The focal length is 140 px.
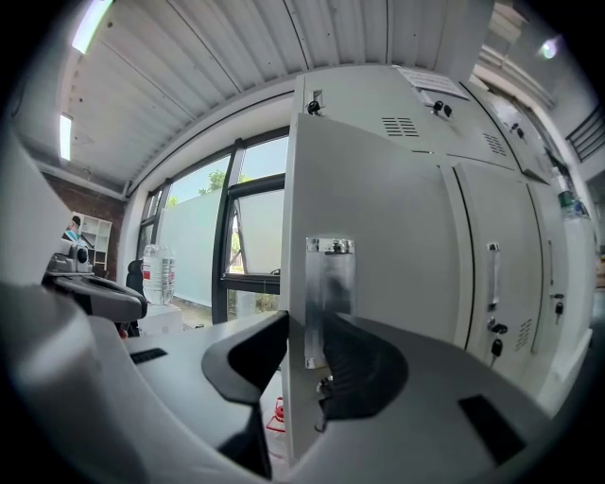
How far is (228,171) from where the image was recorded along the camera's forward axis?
4.056 ft

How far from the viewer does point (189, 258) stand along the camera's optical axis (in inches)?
53.49

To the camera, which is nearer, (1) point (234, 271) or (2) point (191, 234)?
(1) point (234, 271)

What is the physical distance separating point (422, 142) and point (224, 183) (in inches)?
58.28

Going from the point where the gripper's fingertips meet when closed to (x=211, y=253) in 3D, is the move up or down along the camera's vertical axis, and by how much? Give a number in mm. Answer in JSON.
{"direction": "down", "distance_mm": 61}

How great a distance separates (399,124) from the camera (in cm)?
21.1

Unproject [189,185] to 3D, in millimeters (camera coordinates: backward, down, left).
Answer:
(-1602, -790, 1612)

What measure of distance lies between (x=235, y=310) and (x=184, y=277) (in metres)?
0.80

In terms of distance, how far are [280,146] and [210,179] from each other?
3.078 feet

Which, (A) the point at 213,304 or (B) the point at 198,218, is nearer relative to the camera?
(A) the point at 213,304

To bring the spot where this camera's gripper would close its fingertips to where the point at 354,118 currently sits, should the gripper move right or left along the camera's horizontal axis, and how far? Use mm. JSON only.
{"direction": "right", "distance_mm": 111}

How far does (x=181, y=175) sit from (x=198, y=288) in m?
1.79

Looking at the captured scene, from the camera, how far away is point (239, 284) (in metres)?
1.06

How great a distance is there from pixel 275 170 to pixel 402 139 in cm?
123.0

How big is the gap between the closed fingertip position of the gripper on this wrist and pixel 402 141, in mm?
324

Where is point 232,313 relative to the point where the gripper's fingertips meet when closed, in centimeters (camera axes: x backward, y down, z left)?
(-107.0, 61.6, 67.7)

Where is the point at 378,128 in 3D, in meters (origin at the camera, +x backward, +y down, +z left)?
(-0.221, -0.228, -0.147)

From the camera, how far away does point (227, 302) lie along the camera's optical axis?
1.15 meters

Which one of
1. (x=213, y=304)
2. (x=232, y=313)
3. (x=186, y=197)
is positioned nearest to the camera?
(x=213, y=304)

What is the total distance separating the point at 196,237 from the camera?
1.36 m

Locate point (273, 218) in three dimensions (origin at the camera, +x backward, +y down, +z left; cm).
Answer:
(-118.1, -19.7, 26.4)

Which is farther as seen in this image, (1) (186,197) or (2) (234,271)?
(1) (186,197)

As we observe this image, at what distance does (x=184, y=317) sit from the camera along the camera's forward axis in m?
1.28

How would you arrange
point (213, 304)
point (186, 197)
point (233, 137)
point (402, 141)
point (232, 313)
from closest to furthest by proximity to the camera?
point (402, 141) → point (213, 304) → point (232, 313) → point (233, 137) → point (186, 197)

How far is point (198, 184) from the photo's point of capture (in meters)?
1.53

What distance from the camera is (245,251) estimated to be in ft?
4.08

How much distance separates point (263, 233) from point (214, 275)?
57.1 centimetres
